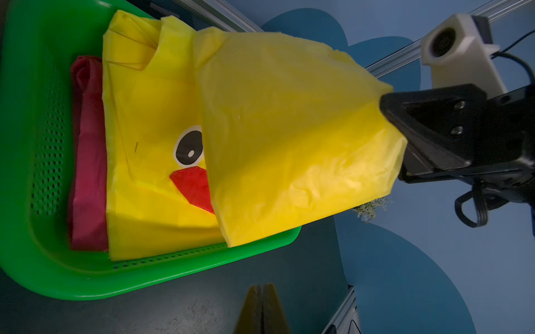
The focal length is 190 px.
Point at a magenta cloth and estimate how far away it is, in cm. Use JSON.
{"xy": [86, 215], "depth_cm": 18.6}
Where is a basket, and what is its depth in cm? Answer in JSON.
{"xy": [54, 30], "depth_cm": 18.0}
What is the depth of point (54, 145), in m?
0.18
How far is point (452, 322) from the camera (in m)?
0.56
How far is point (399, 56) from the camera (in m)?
0.59
